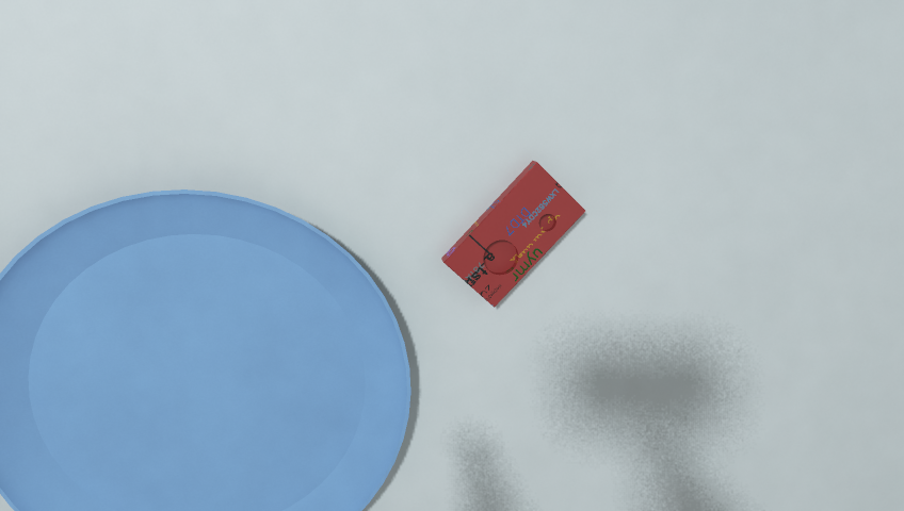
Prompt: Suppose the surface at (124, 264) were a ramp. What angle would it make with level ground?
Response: 0°

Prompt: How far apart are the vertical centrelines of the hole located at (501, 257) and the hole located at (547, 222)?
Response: 0.03m

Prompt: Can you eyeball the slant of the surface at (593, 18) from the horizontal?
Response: 0°

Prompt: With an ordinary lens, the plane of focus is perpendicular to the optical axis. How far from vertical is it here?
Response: 74°

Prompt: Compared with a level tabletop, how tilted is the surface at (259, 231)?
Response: 25°

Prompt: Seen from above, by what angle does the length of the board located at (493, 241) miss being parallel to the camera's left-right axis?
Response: 46°

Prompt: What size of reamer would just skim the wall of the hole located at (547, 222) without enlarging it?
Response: 0.01m

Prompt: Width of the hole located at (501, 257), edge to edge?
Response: 0.02m

